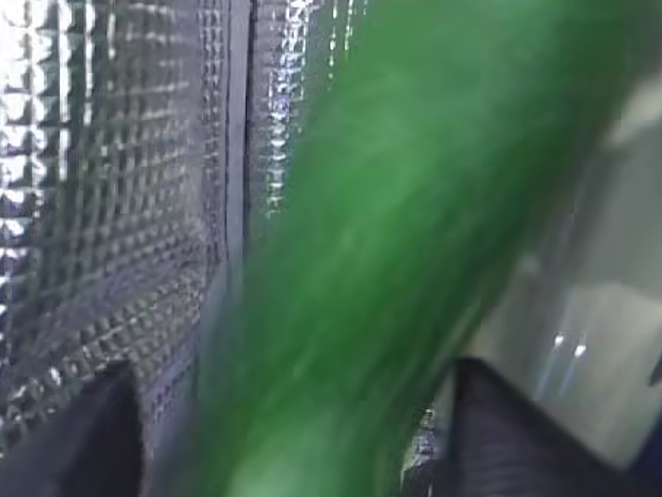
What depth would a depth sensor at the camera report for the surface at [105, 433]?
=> 91 millimetres.
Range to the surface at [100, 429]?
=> 91 millimetres.
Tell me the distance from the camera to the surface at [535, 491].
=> 82 millimetres.
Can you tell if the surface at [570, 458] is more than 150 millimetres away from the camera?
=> No.
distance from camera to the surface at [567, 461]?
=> 86 millimetres.
